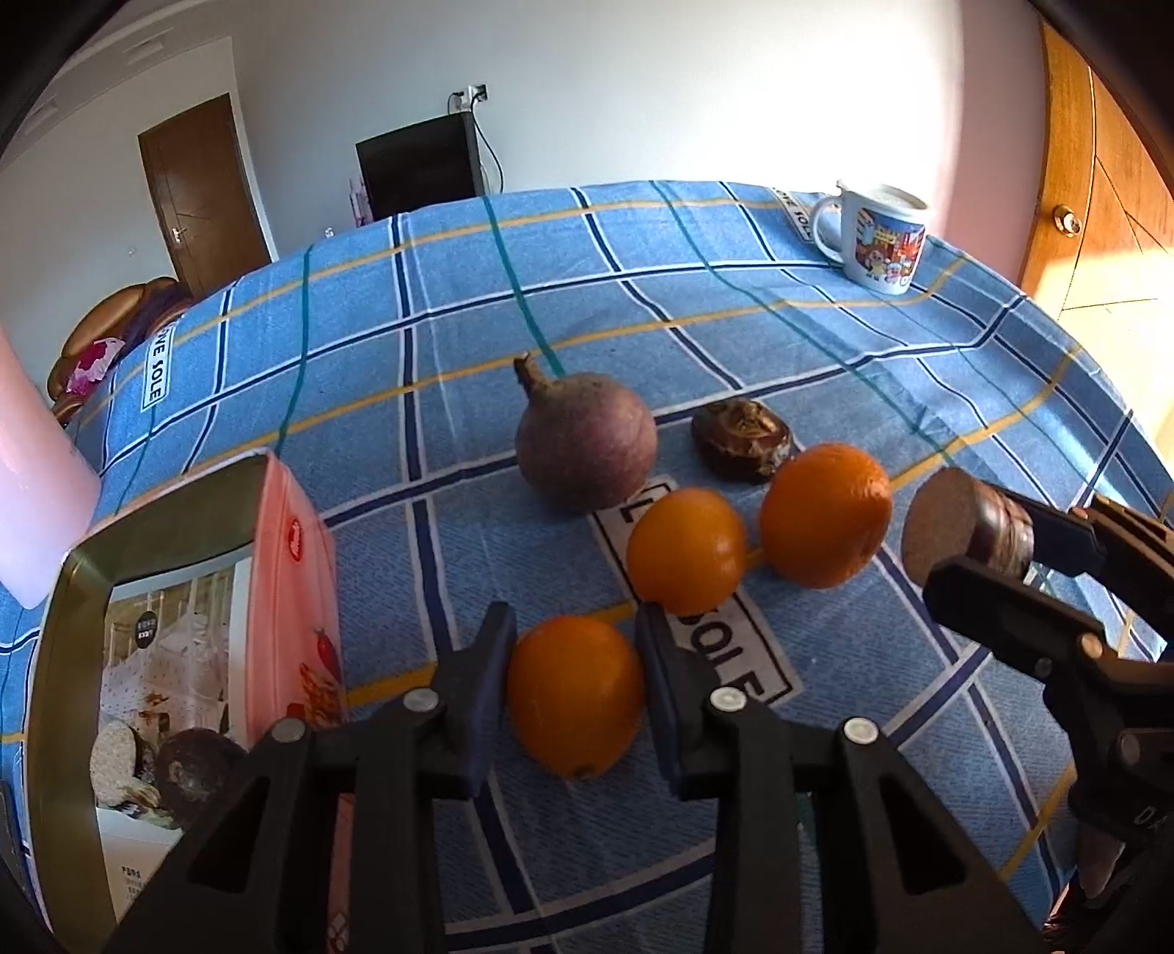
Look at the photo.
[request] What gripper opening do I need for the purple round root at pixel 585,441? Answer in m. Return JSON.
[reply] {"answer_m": 0.05}
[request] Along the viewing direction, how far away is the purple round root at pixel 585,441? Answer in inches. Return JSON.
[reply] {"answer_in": 5}
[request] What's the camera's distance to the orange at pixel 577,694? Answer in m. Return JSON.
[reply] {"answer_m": 0.09}
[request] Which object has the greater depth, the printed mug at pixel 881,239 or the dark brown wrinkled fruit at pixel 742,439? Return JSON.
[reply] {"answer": "printed mug"}
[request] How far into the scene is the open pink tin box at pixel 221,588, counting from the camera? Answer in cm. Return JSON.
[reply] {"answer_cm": 14}
